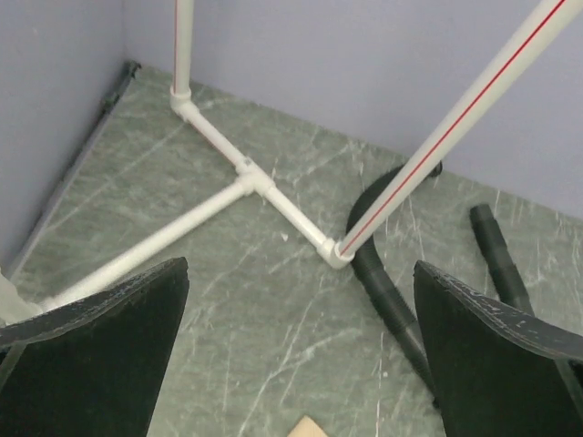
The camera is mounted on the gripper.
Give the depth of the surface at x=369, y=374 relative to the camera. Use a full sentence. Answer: The surface at x=369, y=374 lies at roughly 56.4 centimetres from the camera.
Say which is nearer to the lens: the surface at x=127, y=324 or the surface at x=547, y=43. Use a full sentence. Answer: In this photo, of the surface at x=127, y=324 and the surface at x=547, y=43, the one closer to the camera is the surface at x=127, y=324.
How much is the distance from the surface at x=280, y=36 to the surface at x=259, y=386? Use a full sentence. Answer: The segment joining the surface at x=280, y=36 and the surface at x=259, y=386 has a length of 54.0 centimetres.
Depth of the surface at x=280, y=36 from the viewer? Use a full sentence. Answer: The depth of the surface at x=280, y=36 is 65.3 centimetres.
